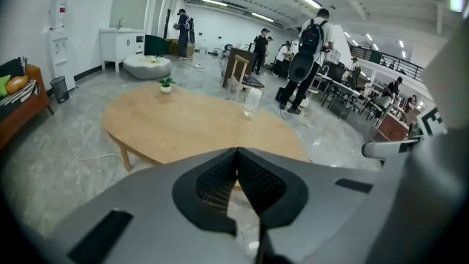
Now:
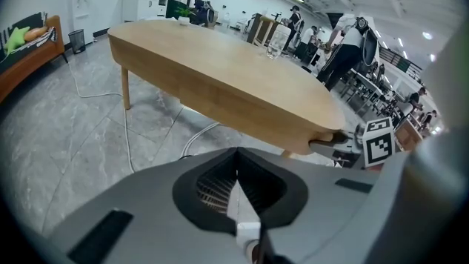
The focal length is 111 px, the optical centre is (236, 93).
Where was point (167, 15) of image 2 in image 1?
[146, 52]
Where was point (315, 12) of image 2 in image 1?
[285, 28]
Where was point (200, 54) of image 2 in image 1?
[192, 151]
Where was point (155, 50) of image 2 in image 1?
[159, 159]
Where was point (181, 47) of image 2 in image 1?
[176, 146]
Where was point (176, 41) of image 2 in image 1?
[169, 136]
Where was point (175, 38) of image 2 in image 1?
[166, 128]
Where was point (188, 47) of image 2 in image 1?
[181, 144]
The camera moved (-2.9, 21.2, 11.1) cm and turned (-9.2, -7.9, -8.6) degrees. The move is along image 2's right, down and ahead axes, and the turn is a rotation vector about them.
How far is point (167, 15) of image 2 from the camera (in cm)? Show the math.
Same point in image 1: (146, 52)
Lens distortion: too large to triangulate
Depth by eye ≈ 229.0 cm
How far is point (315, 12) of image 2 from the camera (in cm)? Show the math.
Same point in image 1: (285, 28)
Lens distortion: too large to triangulate
Depth by eye ≈ 378.1 cm
